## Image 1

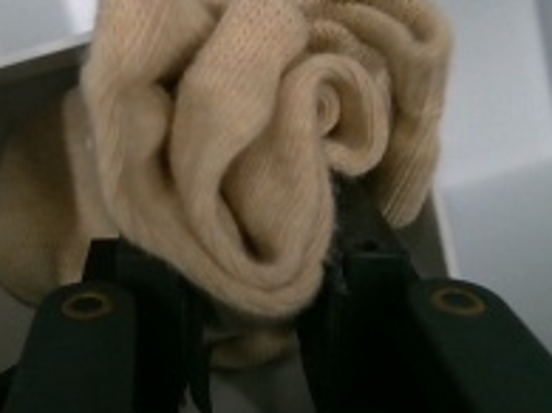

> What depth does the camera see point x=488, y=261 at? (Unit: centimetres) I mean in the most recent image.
The depth is 16.5 centimetres.
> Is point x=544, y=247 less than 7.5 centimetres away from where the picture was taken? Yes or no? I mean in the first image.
no
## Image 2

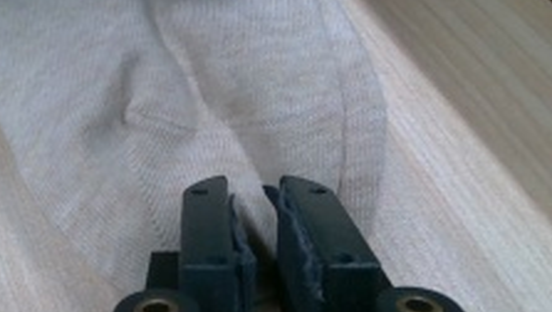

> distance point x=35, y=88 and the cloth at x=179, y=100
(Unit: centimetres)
It comes to 2.7 centimetres.
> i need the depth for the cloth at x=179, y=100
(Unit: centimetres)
The depth is 10.1 centimetres.
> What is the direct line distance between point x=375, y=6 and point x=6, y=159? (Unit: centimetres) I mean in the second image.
Looks like 10.6 centimetres.
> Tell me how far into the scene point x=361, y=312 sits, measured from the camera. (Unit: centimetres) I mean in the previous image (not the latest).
7.7 centimetres, roughly.
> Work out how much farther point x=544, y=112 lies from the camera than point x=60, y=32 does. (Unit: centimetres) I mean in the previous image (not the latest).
Around 2.9 centimetres, I think.
